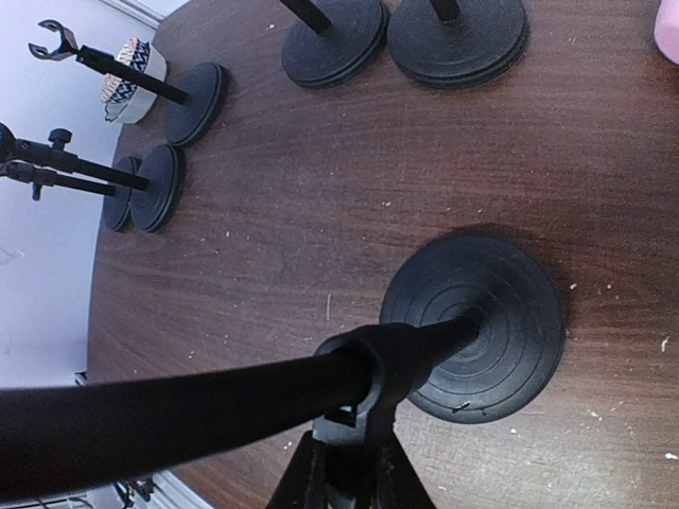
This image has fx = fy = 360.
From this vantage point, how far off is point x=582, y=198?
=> 0.176 m.
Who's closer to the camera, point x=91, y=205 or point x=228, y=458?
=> Point x=228, y=458.
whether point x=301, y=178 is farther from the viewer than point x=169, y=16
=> Nope.
